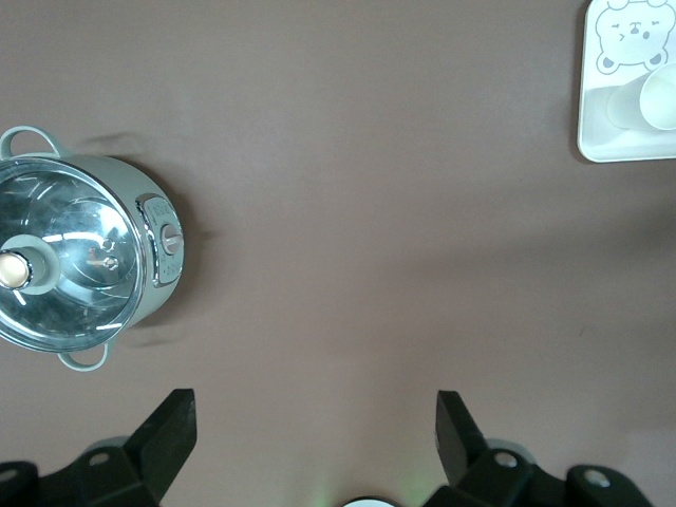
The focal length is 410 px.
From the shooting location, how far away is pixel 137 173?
557 millimetres

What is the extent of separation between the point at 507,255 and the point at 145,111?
567 millimetres

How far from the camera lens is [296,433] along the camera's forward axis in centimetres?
68.1

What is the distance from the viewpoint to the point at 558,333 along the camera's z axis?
634mm

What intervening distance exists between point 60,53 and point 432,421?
30.75 inches

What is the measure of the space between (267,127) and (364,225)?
197mm

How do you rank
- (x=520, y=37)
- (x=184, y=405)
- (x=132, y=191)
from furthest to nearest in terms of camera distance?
1. (x=520, y=37)
2. (x=132, y=191)
3. (x=184, y=405)

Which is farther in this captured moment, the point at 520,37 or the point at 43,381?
the point at 43,381

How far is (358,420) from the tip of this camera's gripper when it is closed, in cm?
55.1

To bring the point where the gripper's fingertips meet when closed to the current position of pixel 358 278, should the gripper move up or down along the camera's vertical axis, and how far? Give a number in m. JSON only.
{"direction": "up", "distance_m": 0.032}

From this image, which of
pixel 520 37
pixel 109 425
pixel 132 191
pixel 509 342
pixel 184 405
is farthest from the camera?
pixel 109 425

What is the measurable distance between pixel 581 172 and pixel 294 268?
0.440m

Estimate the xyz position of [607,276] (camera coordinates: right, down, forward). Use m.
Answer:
(0.402, 0.027, 0.613)

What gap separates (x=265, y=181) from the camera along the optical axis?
23.46 inches

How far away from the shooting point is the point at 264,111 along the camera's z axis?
0.576 m

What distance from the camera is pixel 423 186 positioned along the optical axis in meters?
0.592

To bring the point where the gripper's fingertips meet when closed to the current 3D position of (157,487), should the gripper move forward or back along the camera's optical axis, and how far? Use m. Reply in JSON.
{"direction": "back", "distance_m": 0.044}

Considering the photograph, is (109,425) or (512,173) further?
(109,425)

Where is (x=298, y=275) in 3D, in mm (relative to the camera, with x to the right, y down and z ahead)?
(-65, 26, 624)

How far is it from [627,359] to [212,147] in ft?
2.346

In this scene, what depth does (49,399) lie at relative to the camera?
0.680 meters

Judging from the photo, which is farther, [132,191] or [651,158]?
[651,158]

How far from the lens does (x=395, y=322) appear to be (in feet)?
2.087

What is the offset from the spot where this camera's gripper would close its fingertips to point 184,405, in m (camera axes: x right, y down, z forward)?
(-0.043, -0.012, -0.025)

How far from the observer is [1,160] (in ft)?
1.595

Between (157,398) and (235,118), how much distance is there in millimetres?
467

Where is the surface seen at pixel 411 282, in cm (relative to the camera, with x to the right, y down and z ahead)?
(10.6, 3.7, 62.2)
